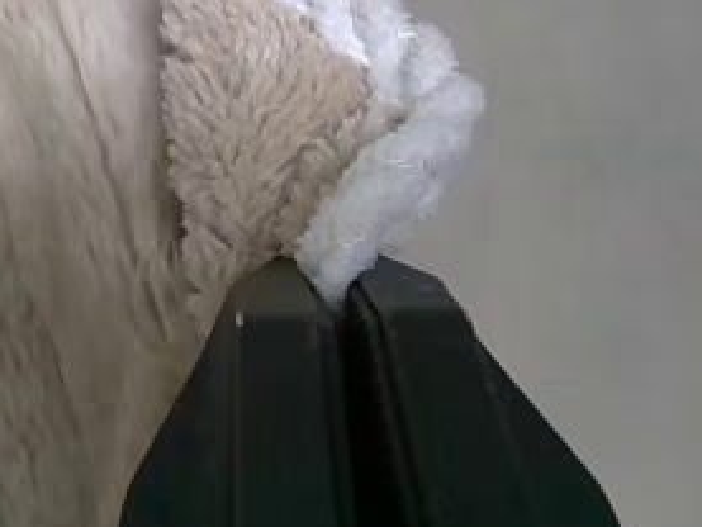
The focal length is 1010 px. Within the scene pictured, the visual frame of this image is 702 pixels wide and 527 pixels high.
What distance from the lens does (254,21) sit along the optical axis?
0.333 feet

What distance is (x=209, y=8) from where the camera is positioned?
0.103 meters

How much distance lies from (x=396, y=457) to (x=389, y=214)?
1.05 inches

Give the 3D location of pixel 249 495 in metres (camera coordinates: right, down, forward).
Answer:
(-0.007, 0.015, 0.064)

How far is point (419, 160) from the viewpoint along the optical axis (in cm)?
9.2

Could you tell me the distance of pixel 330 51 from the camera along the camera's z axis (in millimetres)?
100

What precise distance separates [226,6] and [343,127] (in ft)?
0.063

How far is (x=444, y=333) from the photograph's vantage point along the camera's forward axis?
0.255 feet

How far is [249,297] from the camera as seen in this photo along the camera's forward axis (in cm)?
8.2

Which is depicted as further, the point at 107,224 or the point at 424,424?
the point at 107,224

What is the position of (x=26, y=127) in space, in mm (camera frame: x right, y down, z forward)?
(-36, -15, 108)

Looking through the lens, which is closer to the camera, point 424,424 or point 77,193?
point 424,424

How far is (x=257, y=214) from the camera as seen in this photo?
95 millimetres

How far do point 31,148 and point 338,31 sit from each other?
3.6 centimetres

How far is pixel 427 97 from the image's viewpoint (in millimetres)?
99

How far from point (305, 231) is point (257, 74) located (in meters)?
0.020

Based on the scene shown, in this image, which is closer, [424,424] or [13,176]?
[424,424]

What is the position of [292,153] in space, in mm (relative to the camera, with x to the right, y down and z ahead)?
(-6, -11, 96)

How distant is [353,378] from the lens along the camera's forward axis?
80 mm

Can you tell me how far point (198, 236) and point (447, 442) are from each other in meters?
0.039
